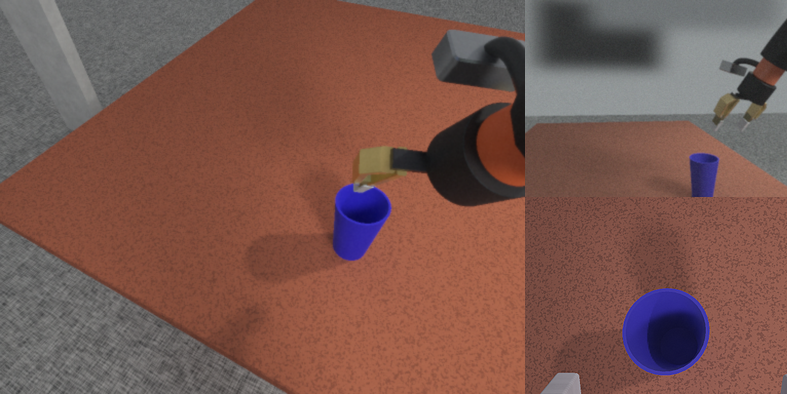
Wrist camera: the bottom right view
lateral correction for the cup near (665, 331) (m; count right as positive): -0.011
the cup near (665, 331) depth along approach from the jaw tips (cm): 19.2
